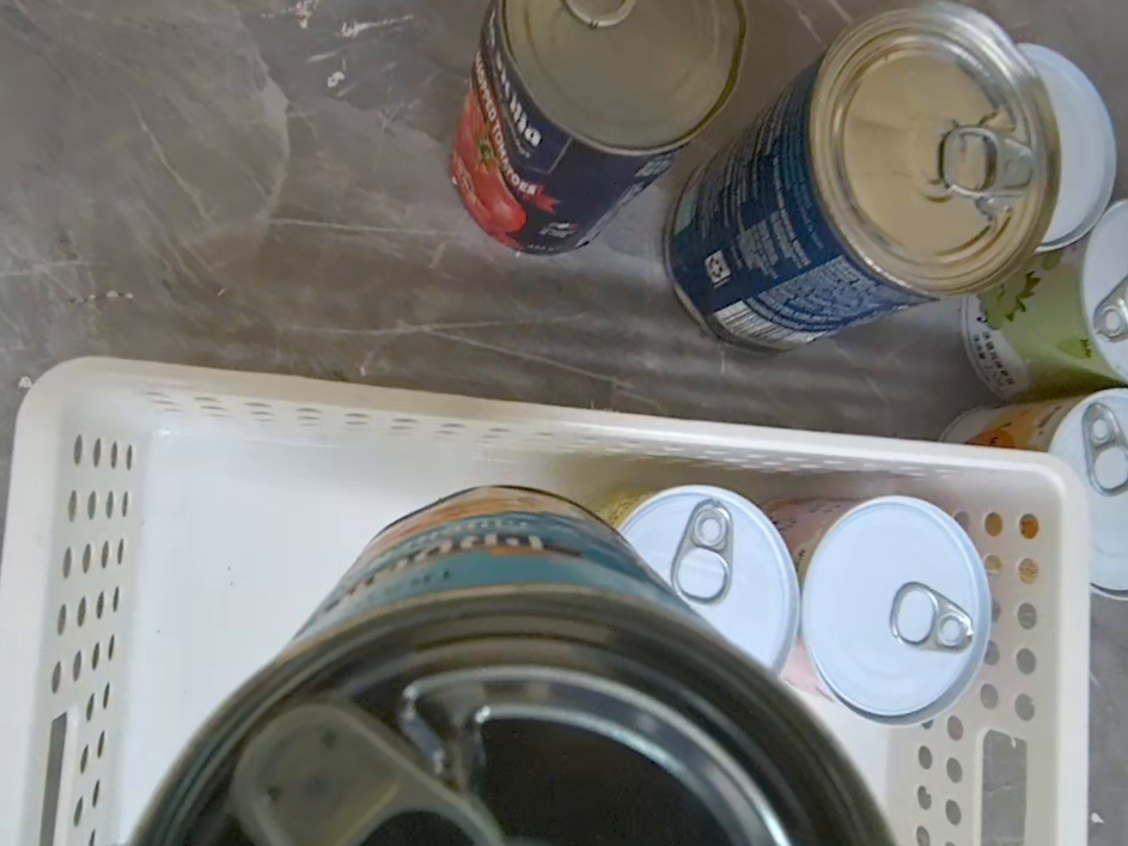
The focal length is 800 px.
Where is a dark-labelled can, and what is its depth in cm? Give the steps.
Position in the image: (614, 24)
Endpoints: (483, 33), (711, 119)
Apparent size = sqrt((711 - 483)**2 + (119 - 33)**2) = 244 px
Physical size ~ 6.9 cm
Distance = focal length * physical size / apparent size = 800 * 6.9 / 244 = 22.6 cm
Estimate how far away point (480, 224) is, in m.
0.320
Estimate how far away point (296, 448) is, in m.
0.304
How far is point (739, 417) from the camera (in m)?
0.345
